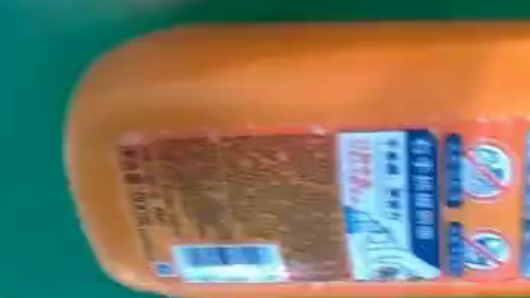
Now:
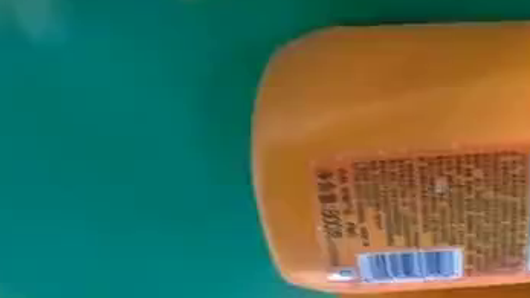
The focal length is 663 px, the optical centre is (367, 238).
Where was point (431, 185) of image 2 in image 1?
moved
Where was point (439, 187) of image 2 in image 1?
moved
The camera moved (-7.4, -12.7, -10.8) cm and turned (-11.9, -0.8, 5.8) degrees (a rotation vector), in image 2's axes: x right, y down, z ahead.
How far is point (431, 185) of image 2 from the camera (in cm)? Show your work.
Same point in image 1: it moved, so can't triangulate
Depth by eye ≈ 19.7 cm
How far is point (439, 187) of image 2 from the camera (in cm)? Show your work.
Same point in image 1: it moved, so can't triangulate
Depth by eye ≈ 19.7 cm
